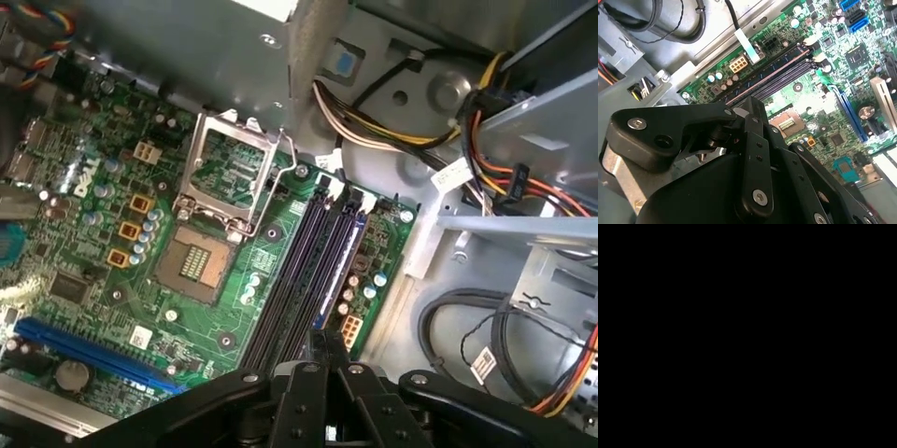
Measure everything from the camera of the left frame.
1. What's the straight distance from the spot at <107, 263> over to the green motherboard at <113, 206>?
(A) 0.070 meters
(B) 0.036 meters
B
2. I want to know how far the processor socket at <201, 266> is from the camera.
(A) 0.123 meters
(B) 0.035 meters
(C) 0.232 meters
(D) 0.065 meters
C
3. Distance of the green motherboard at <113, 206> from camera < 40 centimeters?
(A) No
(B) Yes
B
